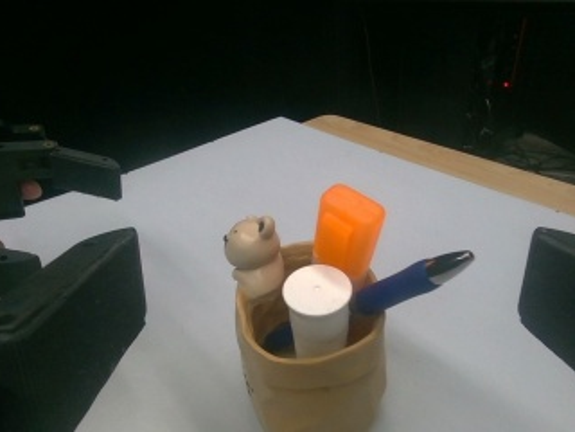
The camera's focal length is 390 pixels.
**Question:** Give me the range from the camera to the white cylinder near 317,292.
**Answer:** 15.1 centimeters

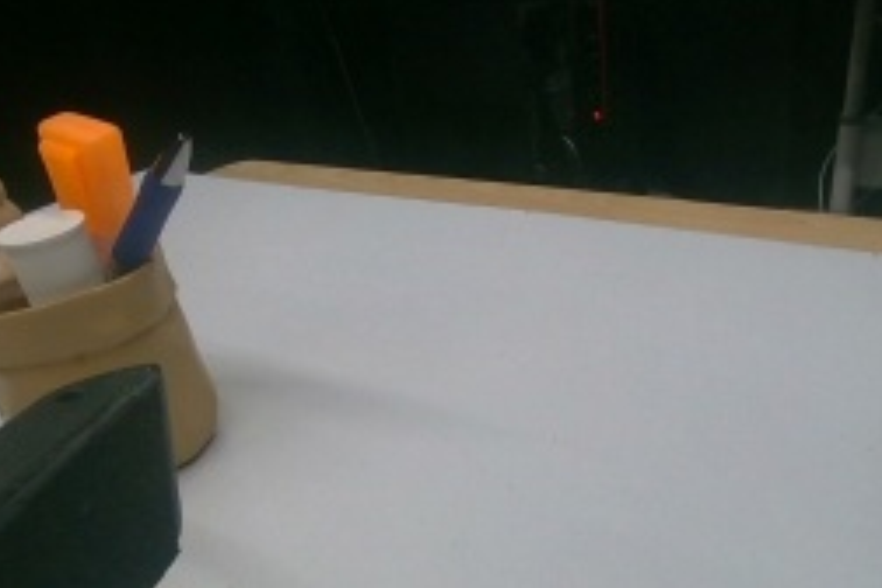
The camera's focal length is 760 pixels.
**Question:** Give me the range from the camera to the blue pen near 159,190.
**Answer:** 23.7 centimeters

